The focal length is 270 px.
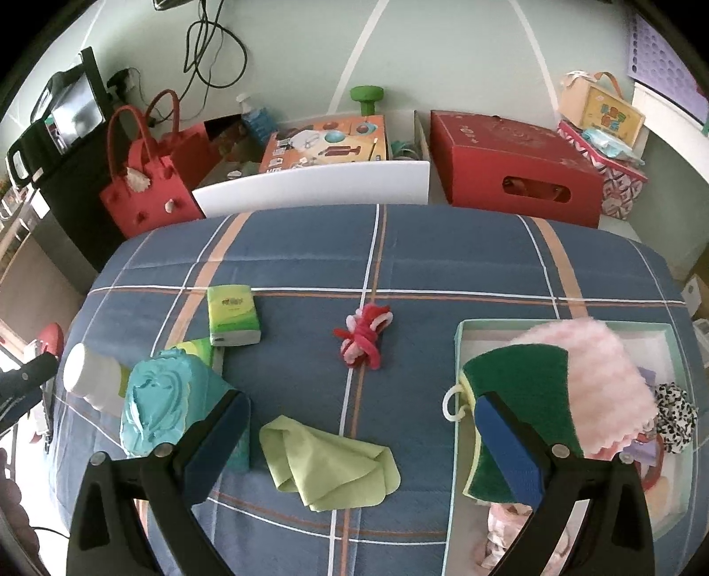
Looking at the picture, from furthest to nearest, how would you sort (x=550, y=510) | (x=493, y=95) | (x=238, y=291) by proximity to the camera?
(x=493, y=95), (x=238, y=291), (x=550, y=510)

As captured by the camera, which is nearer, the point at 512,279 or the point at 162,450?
the point at 162,450

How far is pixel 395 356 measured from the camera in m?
0.222

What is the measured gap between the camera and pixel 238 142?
0.496m

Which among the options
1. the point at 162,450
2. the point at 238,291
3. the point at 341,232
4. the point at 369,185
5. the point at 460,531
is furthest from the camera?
the point at 369,185

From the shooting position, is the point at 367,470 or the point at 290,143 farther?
the point at 290,143

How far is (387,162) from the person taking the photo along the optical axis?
0.336 metres

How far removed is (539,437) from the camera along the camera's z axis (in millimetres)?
68

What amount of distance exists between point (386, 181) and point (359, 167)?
0.044m

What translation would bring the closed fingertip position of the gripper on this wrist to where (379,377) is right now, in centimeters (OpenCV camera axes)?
(1.6, 1.5, 8.4)

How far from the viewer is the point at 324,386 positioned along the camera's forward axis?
214 mm

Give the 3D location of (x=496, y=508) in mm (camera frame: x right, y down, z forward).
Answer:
(85, 121, 120)

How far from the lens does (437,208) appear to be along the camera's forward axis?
32.8 cm

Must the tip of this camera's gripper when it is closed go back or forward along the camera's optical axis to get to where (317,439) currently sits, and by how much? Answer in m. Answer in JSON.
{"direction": "forward", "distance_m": 0.039}

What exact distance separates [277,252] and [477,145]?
0.350m

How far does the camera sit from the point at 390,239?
29.9cm

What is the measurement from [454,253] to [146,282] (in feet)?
1.378

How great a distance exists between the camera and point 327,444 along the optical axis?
0.168 m

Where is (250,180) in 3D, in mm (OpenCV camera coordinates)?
(-171, -208, 369)

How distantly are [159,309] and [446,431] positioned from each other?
348mm

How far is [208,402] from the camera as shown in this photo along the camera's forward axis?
0.472 ft

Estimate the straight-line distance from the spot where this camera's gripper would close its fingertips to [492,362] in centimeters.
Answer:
8.6

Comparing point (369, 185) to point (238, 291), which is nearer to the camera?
point (238, 291)

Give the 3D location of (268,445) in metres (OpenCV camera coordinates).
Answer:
(-0.069, 0.102, 0.184)

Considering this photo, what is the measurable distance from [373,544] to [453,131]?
0.565 m

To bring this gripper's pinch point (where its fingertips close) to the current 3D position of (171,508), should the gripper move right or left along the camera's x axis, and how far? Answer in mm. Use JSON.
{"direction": "left", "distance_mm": 46}

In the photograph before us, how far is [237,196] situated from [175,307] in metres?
0.218
